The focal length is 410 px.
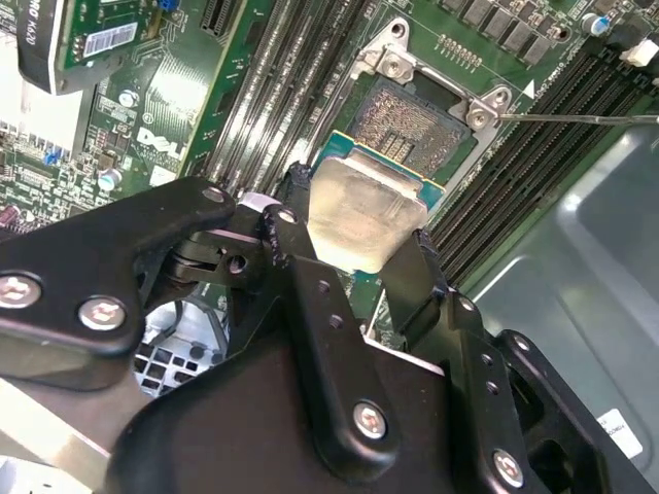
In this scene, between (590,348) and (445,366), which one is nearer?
(445,366)

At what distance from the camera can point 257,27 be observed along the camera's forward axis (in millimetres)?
157

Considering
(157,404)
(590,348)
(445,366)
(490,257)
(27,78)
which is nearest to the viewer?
(157,404)

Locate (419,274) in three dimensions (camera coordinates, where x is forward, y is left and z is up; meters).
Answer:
(0.135, -0.030, -0.010)

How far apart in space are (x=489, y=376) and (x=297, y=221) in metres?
0.061

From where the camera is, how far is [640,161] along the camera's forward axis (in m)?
0.184

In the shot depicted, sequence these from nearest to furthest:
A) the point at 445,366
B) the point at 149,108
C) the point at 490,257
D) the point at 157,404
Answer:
the point at 157,404 < the point at 445,366 < the point at 149,108 < the point at 490,257

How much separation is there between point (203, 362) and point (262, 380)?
25.6cm

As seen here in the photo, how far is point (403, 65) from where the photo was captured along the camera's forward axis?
0.564 ft

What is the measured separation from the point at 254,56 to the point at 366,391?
0.154 meters

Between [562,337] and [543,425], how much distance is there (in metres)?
0.102

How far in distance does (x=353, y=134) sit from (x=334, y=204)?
0.062 metres

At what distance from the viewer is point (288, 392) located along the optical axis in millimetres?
67

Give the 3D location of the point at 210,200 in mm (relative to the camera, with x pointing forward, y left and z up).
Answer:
(102, 29, 11)

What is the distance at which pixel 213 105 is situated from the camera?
162 mm

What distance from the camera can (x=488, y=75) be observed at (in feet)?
0.583

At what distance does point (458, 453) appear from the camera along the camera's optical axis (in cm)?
7.1

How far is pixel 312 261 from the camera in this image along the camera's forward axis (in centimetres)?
9.4

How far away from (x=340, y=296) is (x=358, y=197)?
6.1 cm

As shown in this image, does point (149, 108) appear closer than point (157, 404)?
No

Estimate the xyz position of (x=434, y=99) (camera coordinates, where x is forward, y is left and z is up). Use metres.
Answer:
(0.183, -0.048, 0.065)

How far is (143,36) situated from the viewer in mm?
154
